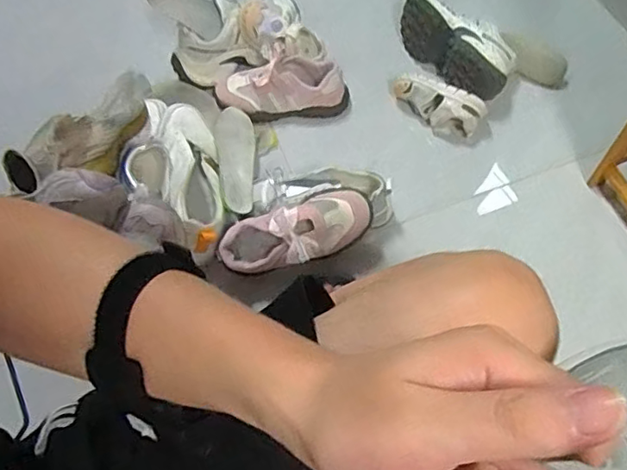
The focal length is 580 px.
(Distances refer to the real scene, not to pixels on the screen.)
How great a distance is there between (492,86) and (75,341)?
0.898 m

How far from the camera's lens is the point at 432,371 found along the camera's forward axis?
8.09 inches

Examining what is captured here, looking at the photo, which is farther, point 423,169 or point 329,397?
point 423,169

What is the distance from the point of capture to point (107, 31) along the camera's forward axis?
1.577 metres

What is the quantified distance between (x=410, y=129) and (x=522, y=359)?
0.891 meters

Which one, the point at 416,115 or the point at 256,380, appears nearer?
the point at 256,380

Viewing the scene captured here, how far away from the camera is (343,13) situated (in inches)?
62.63

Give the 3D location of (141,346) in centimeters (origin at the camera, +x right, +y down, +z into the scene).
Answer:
(-8.3, 5.3, 28.3)

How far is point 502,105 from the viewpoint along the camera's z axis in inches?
41.36

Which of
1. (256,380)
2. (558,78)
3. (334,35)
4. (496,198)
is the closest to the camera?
(256,380)

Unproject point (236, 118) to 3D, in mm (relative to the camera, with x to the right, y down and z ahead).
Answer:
(-134, -205, 1008)

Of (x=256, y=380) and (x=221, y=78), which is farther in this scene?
(x=221, y=78)

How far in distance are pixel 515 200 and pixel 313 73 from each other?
0.424 m

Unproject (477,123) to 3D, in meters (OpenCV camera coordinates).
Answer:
(0.293, -0.199, 1.011)

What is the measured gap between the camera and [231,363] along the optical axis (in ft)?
0.848

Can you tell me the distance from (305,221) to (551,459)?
2.251 feet

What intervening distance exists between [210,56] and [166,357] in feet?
2.878

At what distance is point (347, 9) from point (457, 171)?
79.7 centimetres

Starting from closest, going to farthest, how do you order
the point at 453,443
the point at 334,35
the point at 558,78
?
1. the point at 453,443
2. the point at 558,78
3. the point at 334,35

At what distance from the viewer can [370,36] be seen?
1.656 metres

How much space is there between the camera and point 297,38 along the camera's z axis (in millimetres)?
1067

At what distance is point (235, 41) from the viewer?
105.6 centimetres

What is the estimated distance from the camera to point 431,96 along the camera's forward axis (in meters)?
1.012
